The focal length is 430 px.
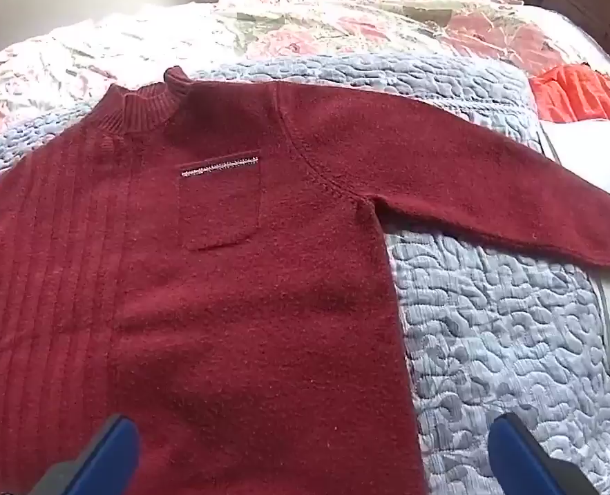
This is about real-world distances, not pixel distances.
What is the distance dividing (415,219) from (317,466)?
254mm

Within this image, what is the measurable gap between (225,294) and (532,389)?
304mm

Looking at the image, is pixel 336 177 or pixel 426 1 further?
pixel 426 1

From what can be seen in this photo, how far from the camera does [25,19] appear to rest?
1.500 meters

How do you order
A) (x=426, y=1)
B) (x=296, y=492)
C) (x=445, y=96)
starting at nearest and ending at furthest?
1. (x=296, y=492)
2. (x=445, y=96)
3. (x=426, y=1)

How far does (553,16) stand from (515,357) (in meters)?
1.206

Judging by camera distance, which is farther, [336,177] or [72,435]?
[336,177]

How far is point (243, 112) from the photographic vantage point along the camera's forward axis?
47.2 centimetres

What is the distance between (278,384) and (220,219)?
18.2 cm

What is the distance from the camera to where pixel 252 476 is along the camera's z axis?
30.2 cm

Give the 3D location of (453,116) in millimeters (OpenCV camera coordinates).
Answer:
(176, -162, 475)

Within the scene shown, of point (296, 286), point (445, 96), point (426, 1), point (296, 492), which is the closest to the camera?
point (296, 492)

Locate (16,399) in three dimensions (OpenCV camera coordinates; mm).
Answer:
(-280, 135, 320)

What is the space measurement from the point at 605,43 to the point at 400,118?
111.2 centimetres

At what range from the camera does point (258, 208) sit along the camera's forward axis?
0.433m

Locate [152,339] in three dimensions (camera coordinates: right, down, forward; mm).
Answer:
(-138, 80, 359)

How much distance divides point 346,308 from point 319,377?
6.6 centimetres

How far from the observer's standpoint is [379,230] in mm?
403

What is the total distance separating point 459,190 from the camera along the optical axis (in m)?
0.441

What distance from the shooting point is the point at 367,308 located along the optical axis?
1.204ft

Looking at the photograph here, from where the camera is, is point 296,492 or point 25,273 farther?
point 25,273

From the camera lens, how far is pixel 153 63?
104.3 centimetres

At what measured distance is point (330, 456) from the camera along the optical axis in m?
0.306
